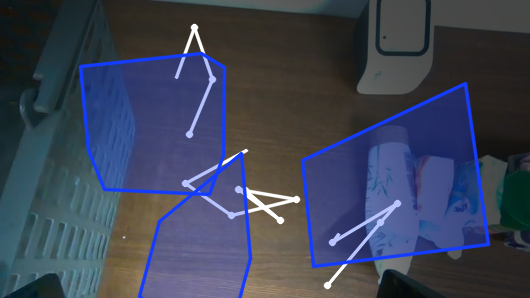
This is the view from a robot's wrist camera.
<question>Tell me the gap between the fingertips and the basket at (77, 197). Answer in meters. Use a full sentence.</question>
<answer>Measured from the fingertips, the basket at (77, 197) is 0.199 m away.</answer>
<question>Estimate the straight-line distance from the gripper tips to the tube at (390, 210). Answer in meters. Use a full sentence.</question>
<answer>The tube at (390, 210) sits 0.367 m from the gripper's fingertips.</answer>
